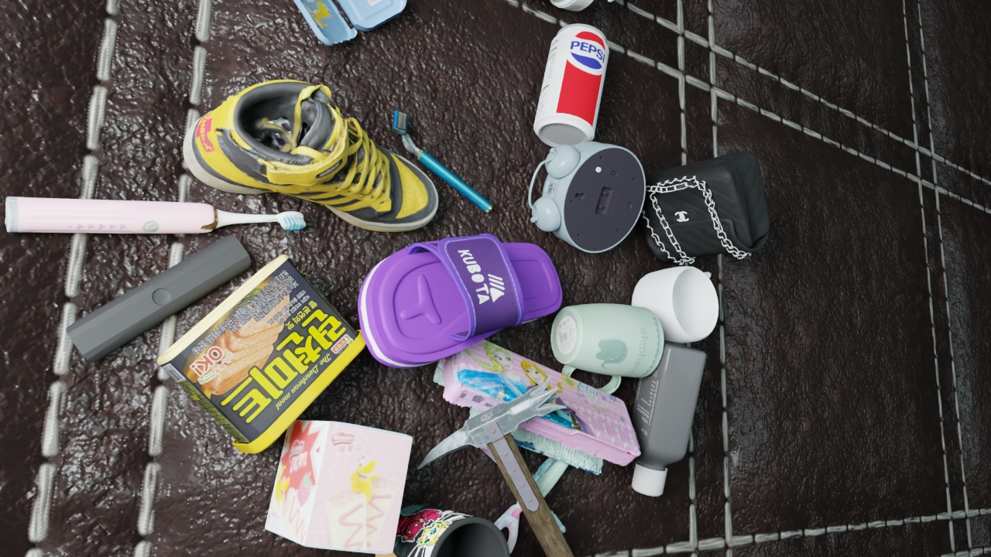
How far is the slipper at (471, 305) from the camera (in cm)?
67.1
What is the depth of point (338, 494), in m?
0.55
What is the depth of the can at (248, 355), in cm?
58.1
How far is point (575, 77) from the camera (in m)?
0.79
